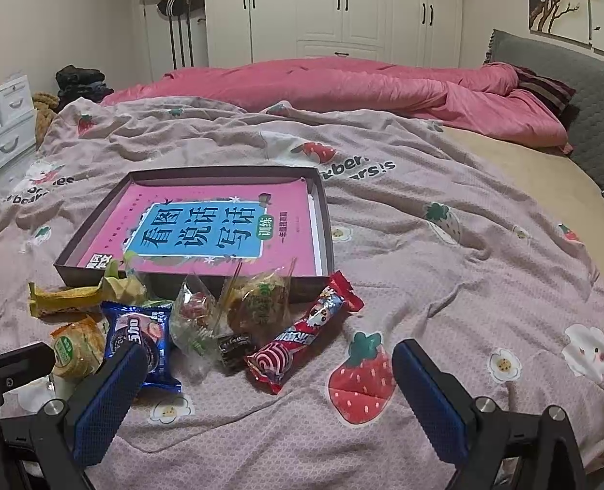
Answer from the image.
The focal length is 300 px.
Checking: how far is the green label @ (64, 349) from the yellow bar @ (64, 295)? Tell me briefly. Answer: 83 mm or so.
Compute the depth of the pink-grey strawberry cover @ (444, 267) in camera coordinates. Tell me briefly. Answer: Close to 301 mm.
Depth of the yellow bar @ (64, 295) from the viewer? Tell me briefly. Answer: About 221 mm.
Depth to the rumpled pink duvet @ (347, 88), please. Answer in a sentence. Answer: I'd estimate 781 mm.
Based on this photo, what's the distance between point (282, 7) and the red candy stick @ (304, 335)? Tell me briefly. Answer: 2744 mm or so.
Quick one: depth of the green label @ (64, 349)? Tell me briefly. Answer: Looks like 164 mm.
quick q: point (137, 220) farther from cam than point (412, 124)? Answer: No.
